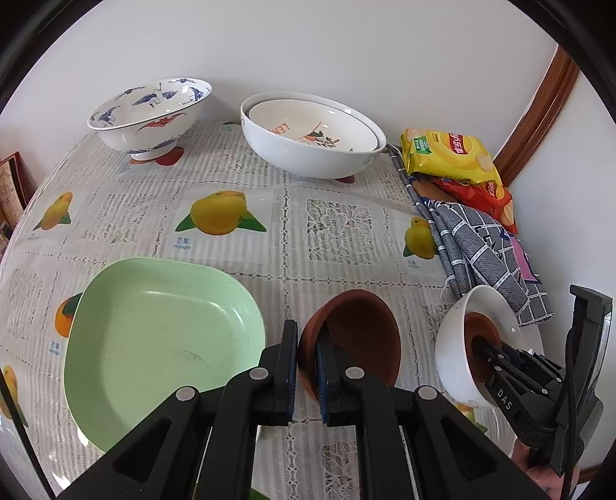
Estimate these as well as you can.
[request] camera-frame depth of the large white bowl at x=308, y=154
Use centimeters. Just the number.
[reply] 22.1
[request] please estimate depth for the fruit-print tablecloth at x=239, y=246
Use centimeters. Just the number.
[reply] 21.2
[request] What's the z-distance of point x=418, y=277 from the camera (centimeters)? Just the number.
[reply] 24.6
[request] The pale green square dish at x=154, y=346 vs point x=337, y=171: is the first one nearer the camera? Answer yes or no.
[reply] yes
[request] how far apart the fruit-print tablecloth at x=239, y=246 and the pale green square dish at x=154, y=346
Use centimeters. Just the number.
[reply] 11.6
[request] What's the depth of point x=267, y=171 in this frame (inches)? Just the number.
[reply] 10.9
